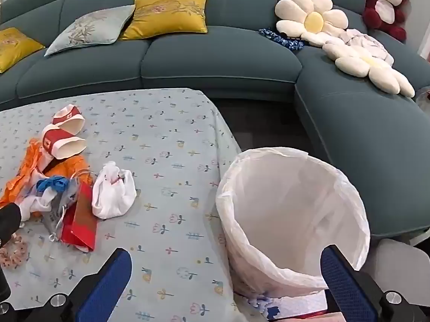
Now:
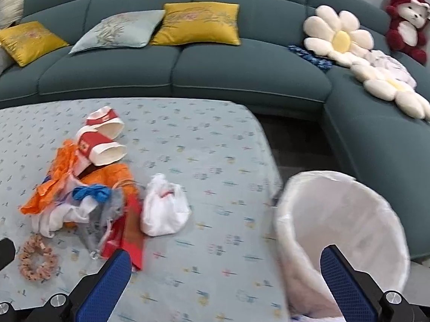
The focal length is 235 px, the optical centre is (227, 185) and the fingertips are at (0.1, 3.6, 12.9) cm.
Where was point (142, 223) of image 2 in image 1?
[92, 207]
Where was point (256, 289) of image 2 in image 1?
[197, 266]
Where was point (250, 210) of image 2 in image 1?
[196, 190]
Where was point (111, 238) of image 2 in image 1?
[68, 223]
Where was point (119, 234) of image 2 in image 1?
[71, 218]
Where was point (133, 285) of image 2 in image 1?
[86, 265]
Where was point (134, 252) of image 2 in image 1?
[86, 234]
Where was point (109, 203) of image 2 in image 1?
[66, 191]
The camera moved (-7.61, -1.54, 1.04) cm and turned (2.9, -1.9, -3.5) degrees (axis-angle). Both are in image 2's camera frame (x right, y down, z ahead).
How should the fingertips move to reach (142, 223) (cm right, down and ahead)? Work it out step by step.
In image 1: (92, 207)
Lens distortion: too large to triangulate
Depth ≈ 30.5 cm
Right of the camera ≈ -11.7 cm
Down from the camera ≈ 5.1 cm
Offset = (right, down, depth) − fingertips = (-11.7, 5.1, 30.5) − (0.1, 3.6, 12.9) = (-11.8, 1.5, 17.6) cm
Between the fingers? no
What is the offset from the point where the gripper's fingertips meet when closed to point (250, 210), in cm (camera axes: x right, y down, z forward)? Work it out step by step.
In image 1: (196, 190)
Lens distortion: small
With the camera's turn undone = (196, 190) rotated by (-2.9, 1.9, 3.5) degrees = (203, 200)
Parallax in x = 203 − 250 = -47 px
Pixels from centre = 203 − 227 = -24 px
Depth = (focal length × move right − pixels from centre × move ahead) / parallax = (235 × (-7.61) − (-24) × 1.04) / (-47) = (-1788.35 − (-24.96)) / (-47) = -1763.39 / (-47) = 37.5 cm
Right of the camera = (x − centre x) × depth / focal length = (250 − 227) × 37.5 / 235 = 3.7 cm
Down from the camera = (y − centre y) × depth / focal length = (210 − 185) × 37.5 / 235 = 4.0 cm
Offset = (right, down, depth) − fingertips = (3.7, 4.0, 37.5) − (0.1, 3.6, 12.9) = (3.6, 0.4, 24.6) cm
Between the fingers? no
